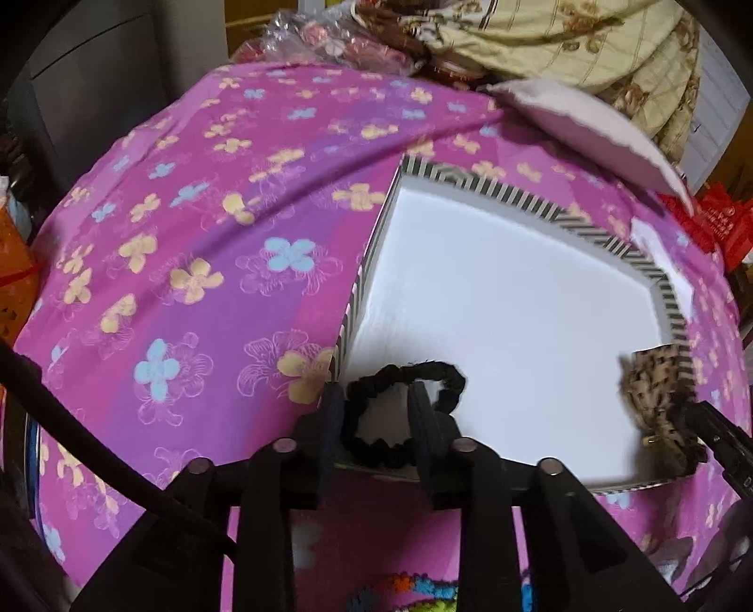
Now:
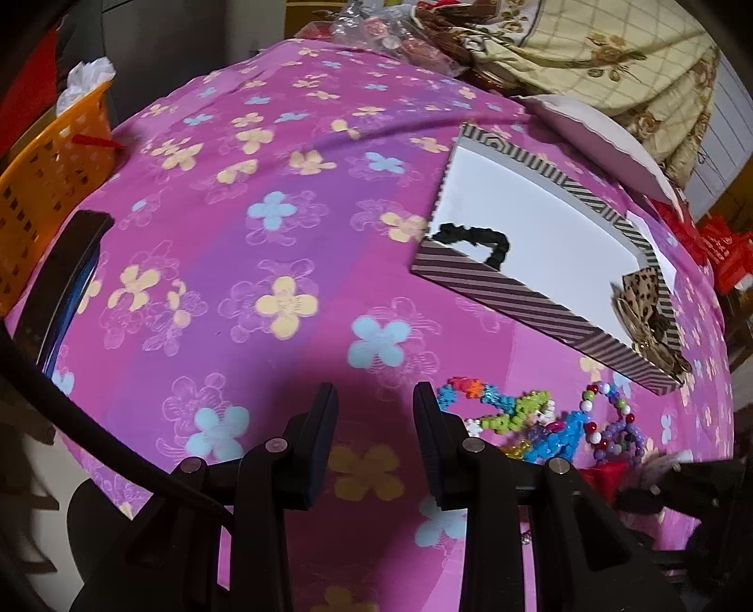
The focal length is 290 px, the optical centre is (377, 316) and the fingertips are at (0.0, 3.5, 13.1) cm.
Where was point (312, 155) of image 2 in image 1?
[196, 265]
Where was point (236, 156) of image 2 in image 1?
[124, 280]
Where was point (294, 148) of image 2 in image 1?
[172, 263]
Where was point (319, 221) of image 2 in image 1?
[203, 384]
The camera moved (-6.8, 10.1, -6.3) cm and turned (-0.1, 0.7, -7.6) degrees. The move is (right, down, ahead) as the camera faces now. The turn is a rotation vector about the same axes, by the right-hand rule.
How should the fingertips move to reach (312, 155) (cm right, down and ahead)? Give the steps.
In image 1: (196, 265)
Lens distortion: too large to triangulate
Depth by eye ≈ 24.6 cm
Right of the camera ≈ -6.3 cm
Down from the camera ≈ -15.7 cm
From the fingertips = (right, down, depth) - fingertips = (-6.3, -15.7, 24.6) - (0.0, 3.5, 13.1) = (-6.3, -19.2, 11.5) cm
Is that point where the fingertips would close? no
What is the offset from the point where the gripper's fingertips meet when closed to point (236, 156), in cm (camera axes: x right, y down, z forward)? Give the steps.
In image 1: (124, 280)
Lens distortion: too large to triangulate
Depth by eye ≈ 22.1 cm
Right of the camera ≈ -13.3 cm
Down from the camera ≈ -15.1 cm
From the fingertips = (right, down, depth) - fingertips = (-13.3, -15.1, 22.1) - (0.0, 3.5, 13.1) = (-13.3, -18.6, 9.0) cm
Is that point where the fingertips would close? no
